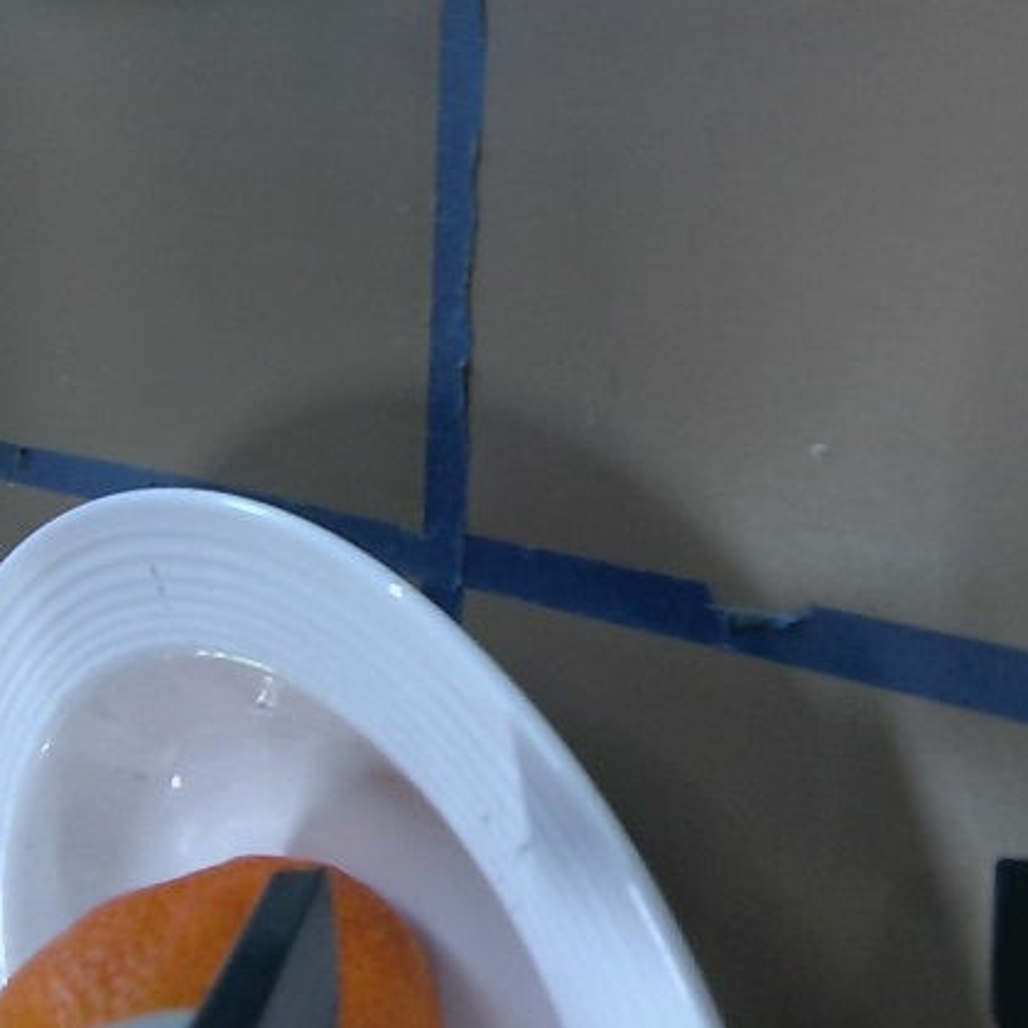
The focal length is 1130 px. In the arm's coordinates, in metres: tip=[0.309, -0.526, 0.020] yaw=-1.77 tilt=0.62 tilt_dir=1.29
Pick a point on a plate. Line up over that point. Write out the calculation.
Plate: pixel (187, 680)
Where the gripper would land: (658, 901)
Gap right in the picture ≈ -0.100 m
Gap up in the picture ≈ 0.021 m
Picture right, in the arm's axes = (cos(yaw), sin(yaw)) = (cos(-1.77), sin(-1.77)) = (-0.198, -0.980)
Picture up, in the arm's axes = (-sin(yaw), cos(yaw)) = (0.980, -0.198)
Move = gap right × picture right + gap up × picture up = -0.100 × (-0.198, -0.980) + 0.021 × (0.980, -0.198) = (0.040, 0.094) m
New position = tip + move = (0.309, -0.526) + (0.040, 0.094) = (0.349, -0.432) m
Distance to move = √(0.040² + 0.094²) = 0.102 m
Lined up before the move (within 0.02 m)? 0.102 ≥ 0.02, so no
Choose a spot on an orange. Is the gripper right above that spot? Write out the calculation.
Orange: pixel (150, 950)
Where the gripper would land: (658, 901)
Gap right in the picture ≈ -0.077 m
Gap up in the picture ≈ -0.017 m
Picture right, in the arm's axes = (cos(yaw), sin(yaw)) = (cos(-1.77), sin(-1.77)) = (-0.198, -0.980)
Picture up, in the arm's axes = (-sin(yaw), cos(yaw)) = (0.980, -0.198)
Move = gap right × picture right + gap up × picture up = -0.077 × (-0.198, -0.980) + (-0.017) × (0.980, -0.198) = (-0.001, 0.079) m
New position = tip + move = (0.309, -0.526) + (-0.001, 0.079) = (0.308, -0.447) m
Distance to move = √((-0.001)² + 0.079²) = 0.079 m
Lined up (within 0.02 m)? 0.079 ≥ 0.02, so no
